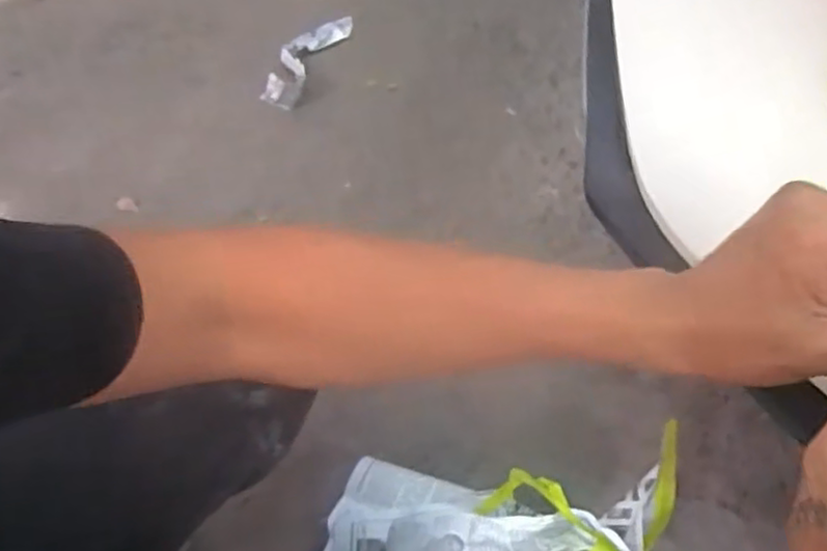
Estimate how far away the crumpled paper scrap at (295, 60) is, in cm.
119.1
